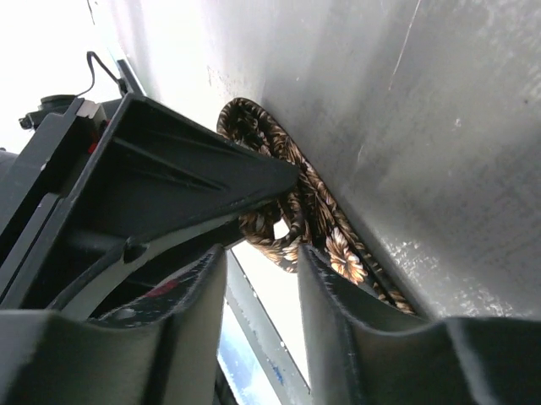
Query: Need the farther of the point at column 426, row 12 and the coil at column 326, row 228 from the camera.
[a] the coil at column 326, row 228
[b] the point at column 426, row 12
Result: [a] the coil at column 326, row 228
Query: Depth to the point at column 383, row 25, please.
[a] 0.061 m
[b] 0.100 m
Result: [b] 0.100 m
Query: Check the photo: how much farther is the point at column 128, row 281 than the point at column 507, row 153?
[a] 0.065 m
[b] 0.114 m
[c] 0.037 m
Result: [a] 0.065 m
Query: Camera-to-point at column 101, row 253 range?
[a] 0.182 m
[b] 0.110 m
Result: [b] 0.110 m
Query: Depth of the point at column 518, row 284 from the viewer?
[a] 0.171 m
[b] 0.091 m
[c] 0.049 m
Result: [b] 0.091 m
Query: How far away from the viewer does the point at column 22, row 256 sit?
[a] 0.049 m
[b] 0.198 m
[c] 0.098 m
[d] 0.399 m
Result: [c] 0.098 m
Query: What's the length of the vector from the coil at column 326, row 228 to the point at column 383, row 25?
[a] 0.058 m
[b] 0.127 m
[c] 0.086 m
Result: [c] 0.086 m
